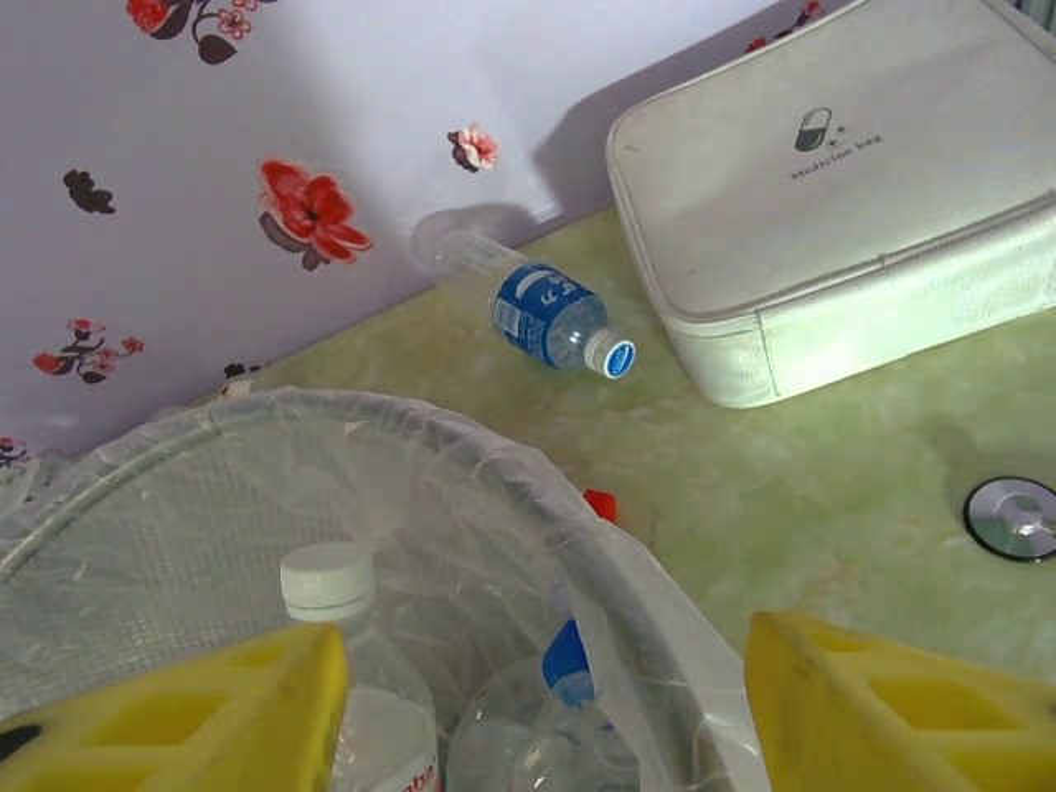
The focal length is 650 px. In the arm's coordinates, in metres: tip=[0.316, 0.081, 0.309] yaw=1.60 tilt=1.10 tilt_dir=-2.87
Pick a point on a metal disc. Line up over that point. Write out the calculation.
Metal disc: at (1012, 517)
Where the gripper would land: (596, 675)
Offset right in the image ≈ 0.131 m
Offset up in the image ≈ 0.111 m
Image right, in the arm's axes = (cos(yaw), sin(yaw)) = (cos(1.60), sin(1.60)) = (-0.029, 1.000)
Image up, in the arm's axes = (-sin(yaw), cos(yaw)) = (-1.000, -0.029)
Move = offset right × image right + offset up × image up = 0.131 × (-0.029, 1.000) + 0.111 × (-1.000, -0.029) = (-0.115, 0.128) m
Goal = tip + move = (0.316, 0.081) + (-0.115, 0.128) = (0.201, 0.209) m
Distance to move = √((-0.115)² + 0.128²) = 0.172 m
Lined up already (within 0.02 m)? 0.172 ≥ 0.02, so no
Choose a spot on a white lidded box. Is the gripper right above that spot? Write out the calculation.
White lidded box: at (842, 182)
Where the gripper would land: (596, 675)
Offset right in the image ≈ 0.103 m
Offset up in the image ≈ 0.285 m
Image right, in the arm's axes = (cos(yaw), sin(yaw)) = (cos(1.60), sin(1.60)) = (-0.029, 1.000)
Image up, in the arm's axes = (-sin(yaw), cos(yaw)) = (-1.000, -0.029)
Move = offset right × image right + offset up × image up = 0.103 × (-0.029, 1.000) + 0.285 × (-1.000, -0.029) = (-0.288, 0.095) m
Goal = tip + move = (0.316, 0.081) + (-0.288, 0.095) = (0.028, 0.176) m
Distance to move = √((-0.288)² + 0.095²) = 0.303 m
Lined up (within 0.02 m)? 0.303 ≥ 0.02, so no
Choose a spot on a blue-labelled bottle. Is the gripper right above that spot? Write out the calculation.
Blue-labelled bottle: at (553, 314)
Where the gripper would land: (596, 675)
Offset right in the image ≈ -0.092 m
Offset up in the image ≈ 0.285 m
Image right, in the arm's axes = (cos(yaw), sin(yaw)) = (cos(1.60), sin(1.60)) = (-0.029, 1.000)
Image up, in the arm's axes = (-sin(yaw), cos(yaw)) = (-1.000, -0.029)
Move = offset right × image right + offset up × image up = -0.092 × (-0.029, 1.000) + 0.285 × (-1.000, -0.029) = (-0.282, -0.100) m
Goal = tip + move = (0.316, 0.081) + (-0.282, -0.100) = (0.034, -0.019) m
Distance to move = √((-0.282)² + (-0.100)²) = 0.299 m
Lined up (within 0.02 m)? 0.299 ≥ 0.02, so no
